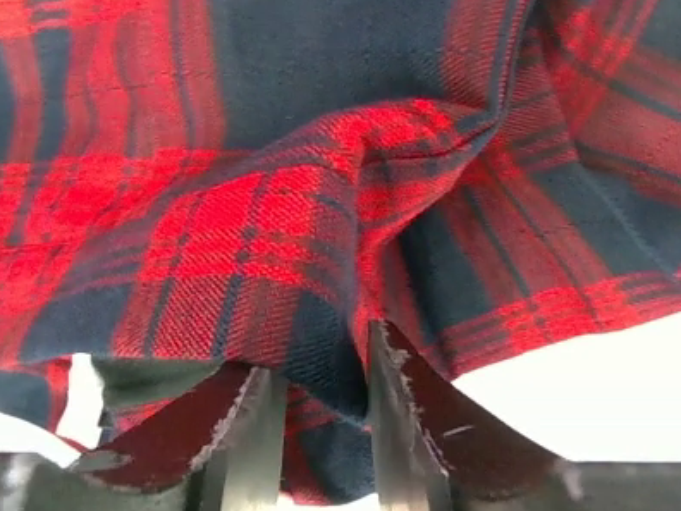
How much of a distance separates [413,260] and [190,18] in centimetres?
8.2

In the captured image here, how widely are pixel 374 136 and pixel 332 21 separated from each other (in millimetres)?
34

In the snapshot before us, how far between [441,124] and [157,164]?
7.4 cm

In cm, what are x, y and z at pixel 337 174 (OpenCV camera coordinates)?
(-0.1, -1.8, 14.3)

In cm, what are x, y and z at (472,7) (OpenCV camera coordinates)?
(3.0, -5.8, 15.7)

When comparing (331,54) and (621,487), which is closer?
(621,487)

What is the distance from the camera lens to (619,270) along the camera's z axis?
0.536 ft

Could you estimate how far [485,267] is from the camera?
0.543 feet

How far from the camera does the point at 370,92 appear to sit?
0.16 m

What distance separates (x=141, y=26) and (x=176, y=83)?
17 millimetres

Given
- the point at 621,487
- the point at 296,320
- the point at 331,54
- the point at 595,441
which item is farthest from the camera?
the point at 595,441

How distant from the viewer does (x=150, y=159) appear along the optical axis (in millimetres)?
177

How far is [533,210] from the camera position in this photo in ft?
0.55

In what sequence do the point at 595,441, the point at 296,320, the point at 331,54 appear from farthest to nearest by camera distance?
the point at 595,441 > the point at 331,54 > the point at 296,320

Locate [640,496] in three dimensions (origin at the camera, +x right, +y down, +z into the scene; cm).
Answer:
(1.6, 1.3, 3.7)

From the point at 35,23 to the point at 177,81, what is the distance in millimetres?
46

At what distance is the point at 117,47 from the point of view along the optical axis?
177 mm

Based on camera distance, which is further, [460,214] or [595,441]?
[595,441]

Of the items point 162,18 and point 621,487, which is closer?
point 621,487

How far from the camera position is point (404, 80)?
161mm

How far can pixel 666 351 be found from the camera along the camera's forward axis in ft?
0.76

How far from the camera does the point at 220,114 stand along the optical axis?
0.557 feet

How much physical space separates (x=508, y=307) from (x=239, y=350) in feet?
0.24
